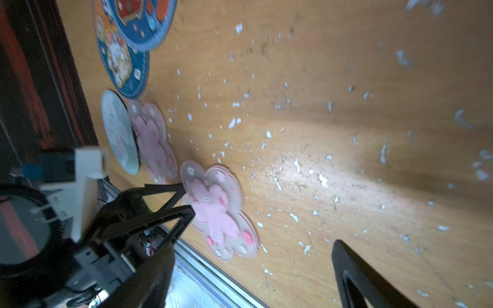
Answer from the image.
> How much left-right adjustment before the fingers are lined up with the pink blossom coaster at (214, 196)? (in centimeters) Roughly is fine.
5 to the left
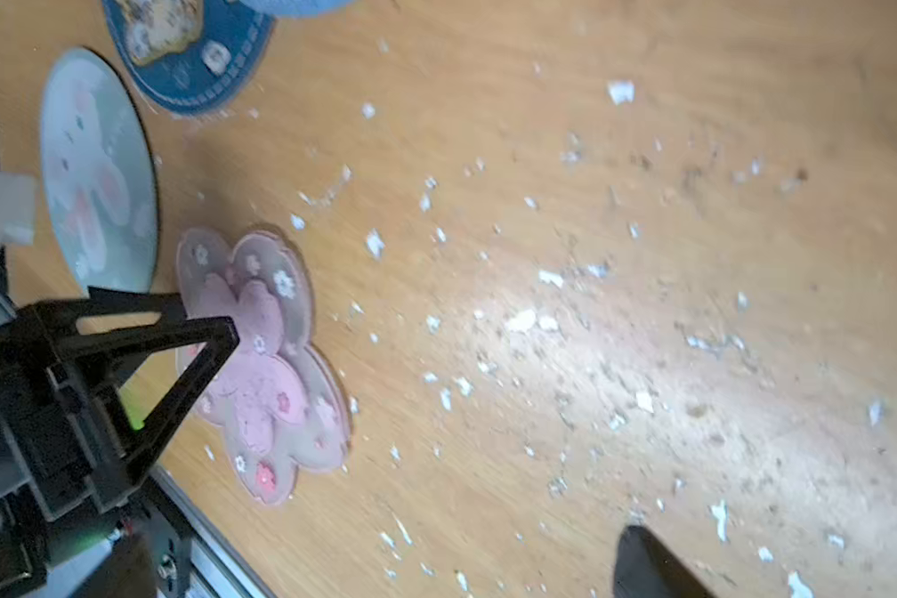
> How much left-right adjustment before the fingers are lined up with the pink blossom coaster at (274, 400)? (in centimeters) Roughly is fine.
5 to the left
